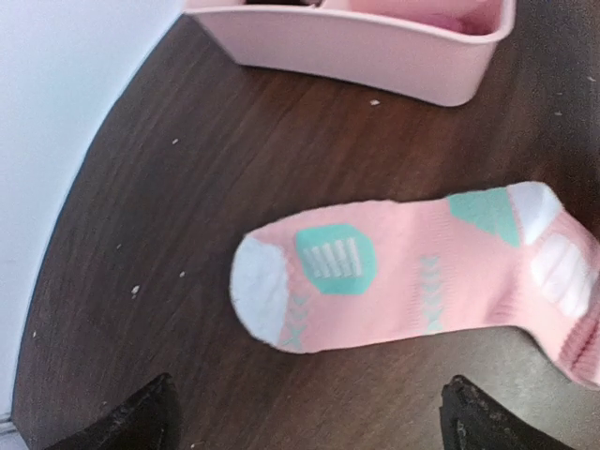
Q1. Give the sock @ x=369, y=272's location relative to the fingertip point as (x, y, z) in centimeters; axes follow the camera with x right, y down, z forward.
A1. 3.7, -3.0, 9.8

